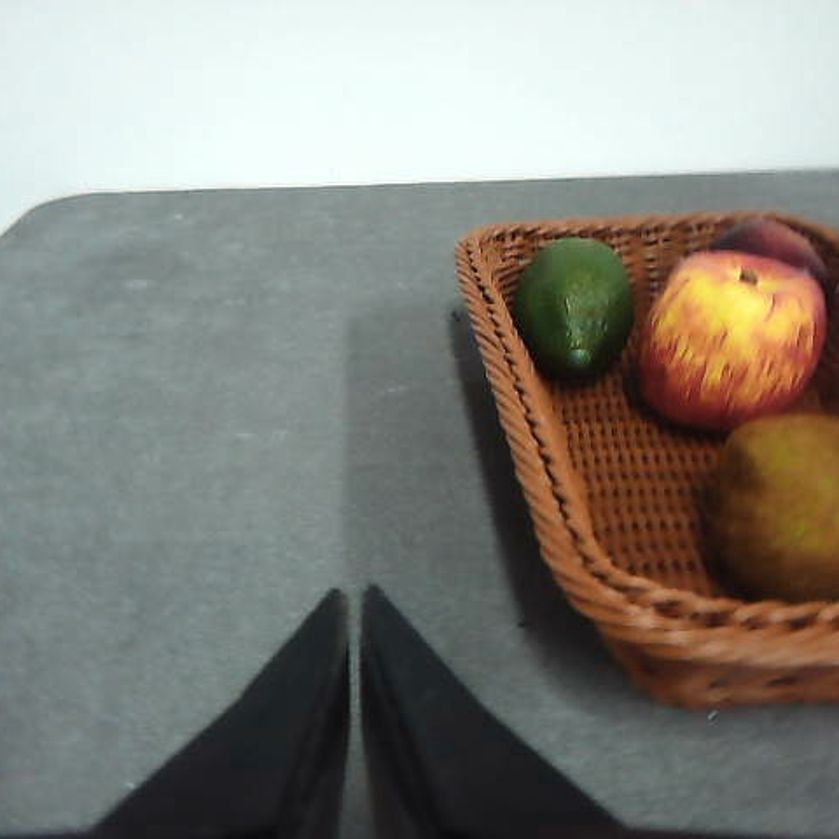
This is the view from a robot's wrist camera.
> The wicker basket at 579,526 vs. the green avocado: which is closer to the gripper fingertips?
The wicker basket.
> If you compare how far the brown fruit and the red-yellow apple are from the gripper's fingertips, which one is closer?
The brown fruit.
